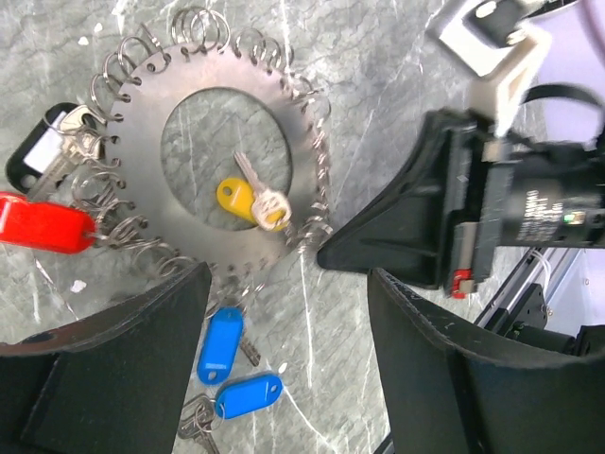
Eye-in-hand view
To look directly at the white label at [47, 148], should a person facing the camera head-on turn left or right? Right
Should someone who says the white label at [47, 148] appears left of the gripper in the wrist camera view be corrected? No
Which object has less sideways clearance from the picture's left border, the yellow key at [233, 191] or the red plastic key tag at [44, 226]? The red plastic key tag
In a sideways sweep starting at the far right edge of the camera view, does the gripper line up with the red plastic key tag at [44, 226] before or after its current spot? After
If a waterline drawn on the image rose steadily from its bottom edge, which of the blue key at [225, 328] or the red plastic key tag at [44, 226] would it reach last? The red plastic key tag
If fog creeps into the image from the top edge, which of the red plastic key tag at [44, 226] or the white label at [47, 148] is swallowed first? The white label
